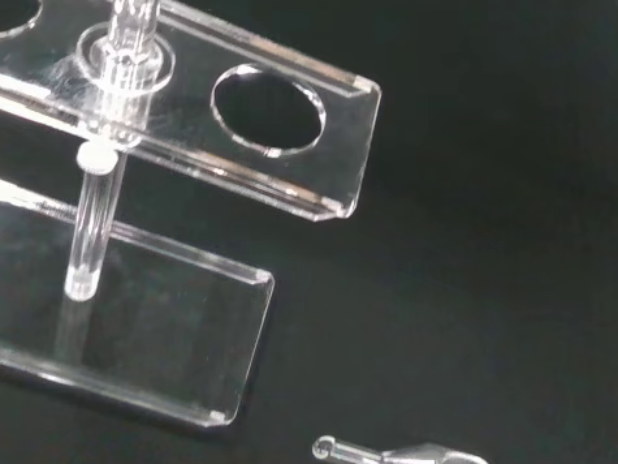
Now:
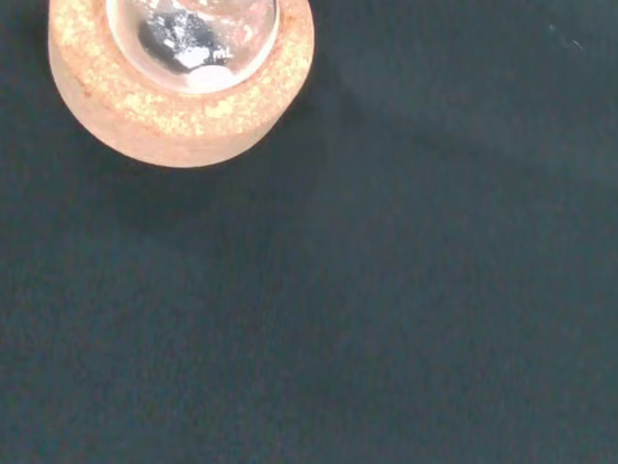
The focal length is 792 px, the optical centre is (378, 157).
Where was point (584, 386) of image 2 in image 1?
out of view
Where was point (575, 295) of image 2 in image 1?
out of view
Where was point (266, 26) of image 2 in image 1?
out of view
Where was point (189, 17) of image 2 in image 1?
out of view
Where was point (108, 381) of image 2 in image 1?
out of view
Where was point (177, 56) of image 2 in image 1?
out of view
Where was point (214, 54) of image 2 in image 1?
out of view
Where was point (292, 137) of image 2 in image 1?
out of view
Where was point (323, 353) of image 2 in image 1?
out of view
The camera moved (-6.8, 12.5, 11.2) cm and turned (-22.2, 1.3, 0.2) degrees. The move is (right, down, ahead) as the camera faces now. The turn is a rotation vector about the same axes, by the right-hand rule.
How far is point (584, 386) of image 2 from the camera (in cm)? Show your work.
Same point in image 1: out of view, so can't triangulate
Depth ≈ 29.0 cm
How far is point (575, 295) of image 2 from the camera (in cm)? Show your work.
Same point in image 1: out of view, so can't triangulate
Depth ≈ 30.1 cm
